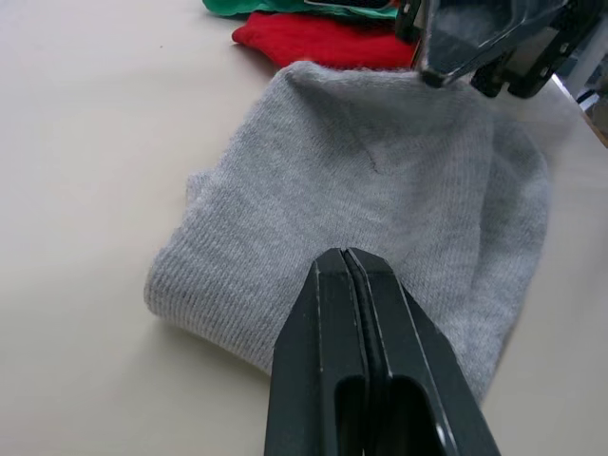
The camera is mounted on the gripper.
farther object (the spot at column 493, row 409 | the spot at column 569, row 34): the spot at column 569, row 34
the spot at column 480, row 310 vs the spot at column 316, row 100 farther: the spot at column 316, row 100
the spot at column 244, row 282 distance from viewpoint: 4 in
the spot at column 236, row 146 depth from viewpoint: 4 in
